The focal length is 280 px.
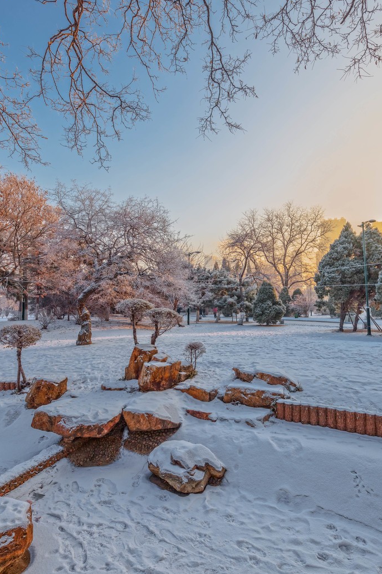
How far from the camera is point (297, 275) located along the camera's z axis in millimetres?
28435

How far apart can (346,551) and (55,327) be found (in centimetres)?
1590

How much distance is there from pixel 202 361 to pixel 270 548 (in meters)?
4.40

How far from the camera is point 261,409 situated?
13.6 ft

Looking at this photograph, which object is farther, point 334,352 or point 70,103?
point 334,352

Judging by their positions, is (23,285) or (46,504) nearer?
(46,504)

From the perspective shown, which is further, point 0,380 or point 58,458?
point 0,380

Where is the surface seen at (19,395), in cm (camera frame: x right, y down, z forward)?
(-318, 203, 515)

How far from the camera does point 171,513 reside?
107 inches

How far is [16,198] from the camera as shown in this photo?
13013 millimetres

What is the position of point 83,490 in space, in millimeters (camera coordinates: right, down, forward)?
(-1241, 2357, 3120)

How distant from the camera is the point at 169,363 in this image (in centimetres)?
493

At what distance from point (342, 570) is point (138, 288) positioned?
35.4 feet

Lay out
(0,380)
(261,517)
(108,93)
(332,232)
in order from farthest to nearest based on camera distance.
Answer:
(332,232) > (0,380) > (108,93) > (261,517)

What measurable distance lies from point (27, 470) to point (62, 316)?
57.4ft

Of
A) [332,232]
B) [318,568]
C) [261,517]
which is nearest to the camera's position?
[318,568]

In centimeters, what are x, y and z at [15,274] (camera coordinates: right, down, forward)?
(-1012, -68, 1638)

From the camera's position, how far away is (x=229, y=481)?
3.13 m

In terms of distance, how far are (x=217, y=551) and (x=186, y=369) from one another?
315cm

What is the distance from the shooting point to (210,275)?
70.0ft

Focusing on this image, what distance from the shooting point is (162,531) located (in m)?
2.50

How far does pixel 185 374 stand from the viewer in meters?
5.20

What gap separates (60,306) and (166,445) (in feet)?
56.0
